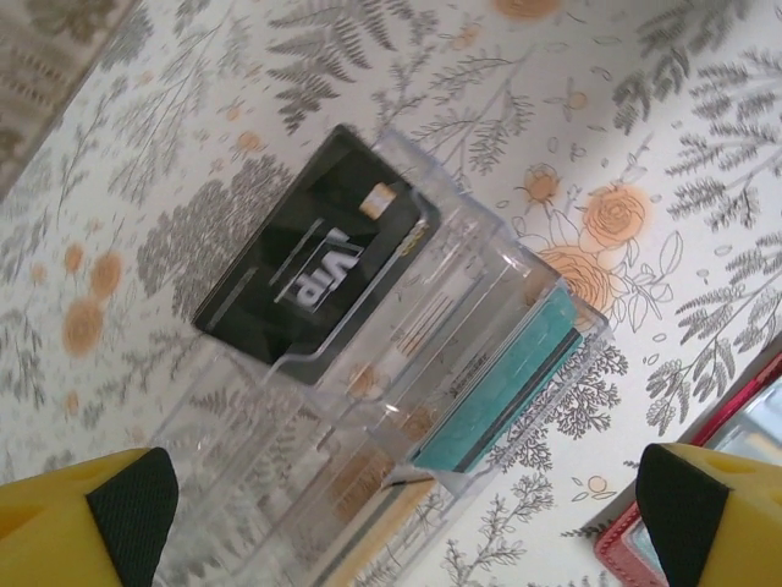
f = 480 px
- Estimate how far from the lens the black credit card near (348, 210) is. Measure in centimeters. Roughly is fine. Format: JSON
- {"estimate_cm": 17}
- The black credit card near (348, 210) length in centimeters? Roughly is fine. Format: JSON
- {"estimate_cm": 9}
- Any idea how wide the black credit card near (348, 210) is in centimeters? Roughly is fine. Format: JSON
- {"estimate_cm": 5}
